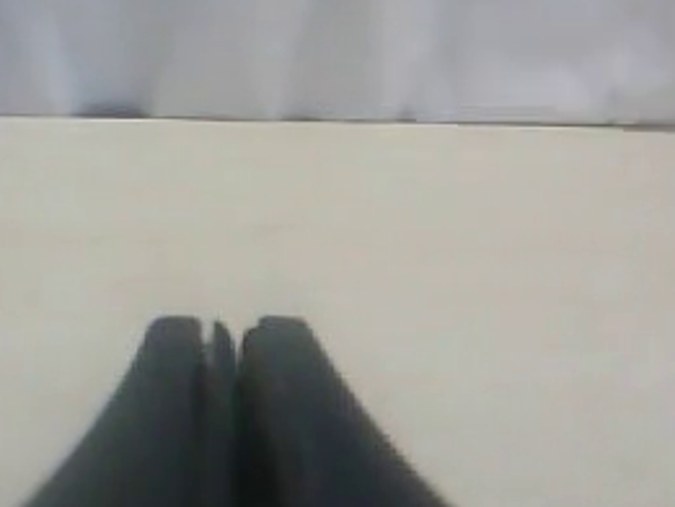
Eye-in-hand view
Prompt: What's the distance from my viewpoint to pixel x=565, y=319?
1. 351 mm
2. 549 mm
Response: 2

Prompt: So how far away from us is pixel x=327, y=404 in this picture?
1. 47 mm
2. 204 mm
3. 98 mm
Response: 3

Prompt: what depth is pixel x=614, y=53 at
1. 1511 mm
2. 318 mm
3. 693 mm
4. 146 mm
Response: 3

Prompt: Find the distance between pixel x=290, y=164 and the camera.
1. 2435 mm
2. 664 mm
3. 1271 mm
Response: 2

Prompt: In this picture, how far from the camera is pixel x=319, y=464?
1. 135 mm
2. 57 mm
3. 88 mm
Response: 3

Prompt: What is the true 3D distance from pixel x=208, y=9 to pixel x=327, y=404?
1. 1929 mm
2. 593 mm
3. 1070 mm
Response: 2

